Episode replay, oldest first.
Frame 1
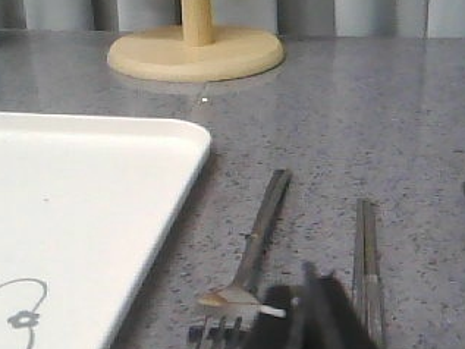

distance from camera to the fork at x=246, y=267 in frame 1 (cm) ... 30.5
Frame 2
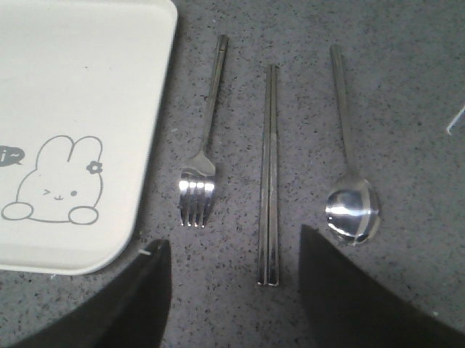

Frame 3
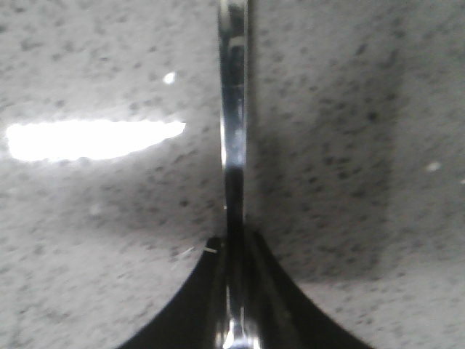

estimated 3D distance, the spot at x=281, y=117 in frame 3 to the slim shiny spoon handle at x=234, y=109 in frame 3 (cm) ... 1.6
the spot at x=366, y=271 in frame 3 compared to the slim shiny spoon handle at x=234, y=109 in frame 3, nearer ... slim shiny spoon handle at x=234, y=109 in frame 3
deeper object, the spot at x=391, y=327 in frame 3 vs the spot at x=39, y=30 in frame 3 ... spot at x=391, y=327 in frame 3
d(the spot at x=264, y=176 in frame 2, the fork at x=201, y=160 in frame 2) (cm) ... 4.8
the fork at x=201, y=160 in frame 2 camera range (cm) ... 26.5
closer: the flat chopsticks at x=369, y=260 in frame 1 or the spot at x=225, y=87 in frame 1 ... flat chopsticks at x=369, y=260 in frame 1
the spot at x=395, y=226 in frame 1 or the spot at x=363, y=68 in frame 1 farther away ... spot at x=363, y=68 in frame 1
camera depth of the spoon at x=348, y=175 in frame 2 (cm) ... 26.0
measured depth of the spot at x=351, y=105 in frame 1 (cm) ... 50.2
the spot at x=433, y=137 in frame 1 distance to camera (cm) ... 44.0
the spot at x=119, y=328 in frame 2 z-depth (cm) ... 6.9
